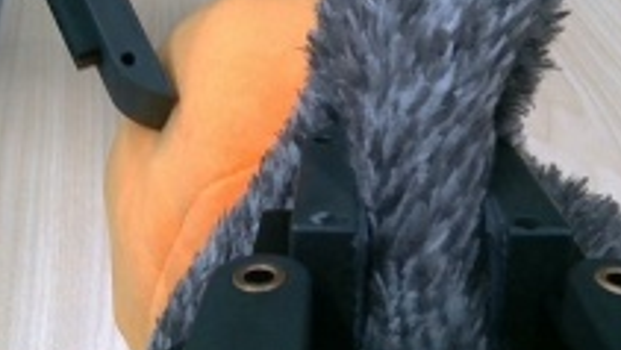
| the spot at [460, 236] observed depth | 7.6 cm |
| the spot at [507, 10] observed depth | 8.1 cm |
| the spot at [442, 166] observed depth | 7.7 cm |
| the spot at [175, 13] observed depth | 33.8 cm |
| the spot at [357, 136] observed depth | 8.4 cm |
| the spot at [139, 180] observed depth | 13.6 cm |
